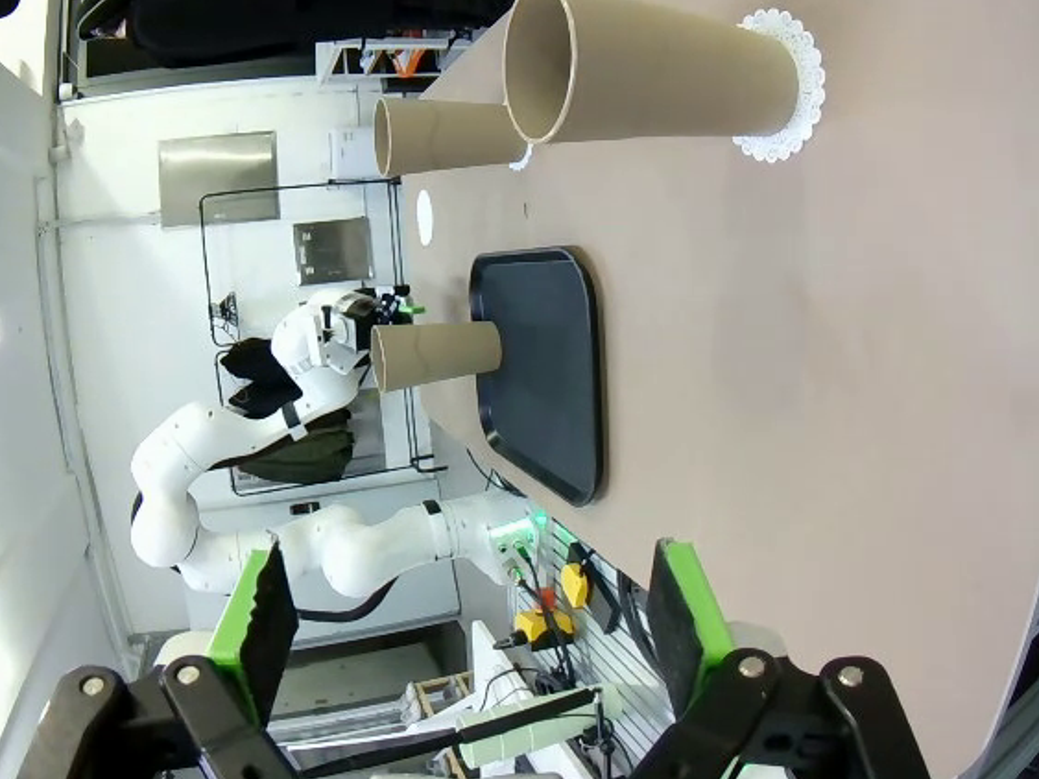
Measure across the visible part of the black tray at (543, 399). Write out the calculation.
Real size ≈ 26.3 cm
Edges: (530, 251), (548, 487)
Apparent size = √((548 − 530)² + (487 − 251)²) = 237 px
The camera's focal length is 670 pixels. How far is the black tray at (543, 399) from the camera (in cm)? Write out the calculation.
Distance = focal length × real size / apparent size = 670 × 26.3 / 237 = 74.4 cm
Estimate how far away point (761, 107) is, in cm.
32.7
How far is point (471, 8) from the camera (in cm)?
243.9
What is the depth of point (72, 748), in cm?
7.8
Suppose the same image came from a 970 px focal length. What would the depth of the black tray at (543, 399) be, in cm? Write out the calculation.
Distance = focal length × real size / apparent size = 970 × 26.3 / 237 = 107.6 cm
